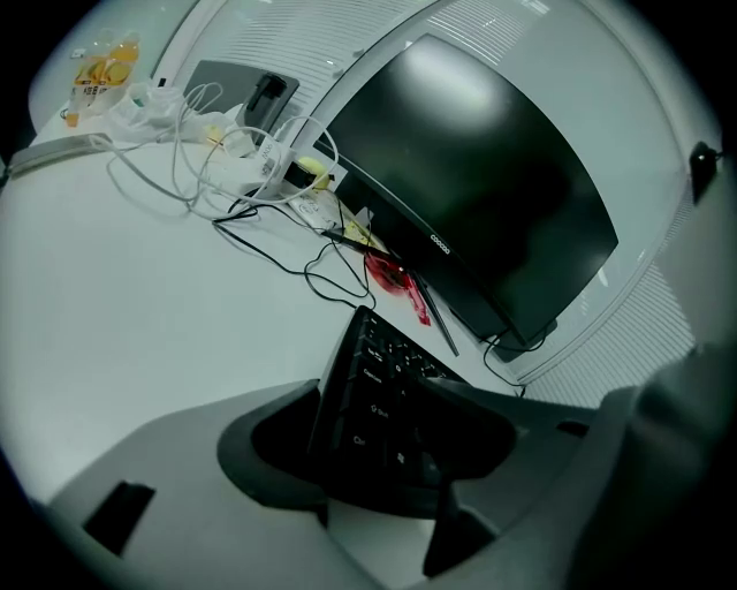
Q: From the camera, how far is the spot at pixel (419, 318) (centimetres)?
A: Approx. 30 centimetres.
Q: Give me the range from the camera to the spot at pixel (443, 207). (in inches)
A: Approx. 10 inches.
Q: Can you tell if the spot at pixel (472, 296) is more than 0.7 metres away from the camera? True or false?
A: False.
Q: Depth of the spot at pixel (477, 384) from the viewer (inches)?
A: Approx. 11 inches.
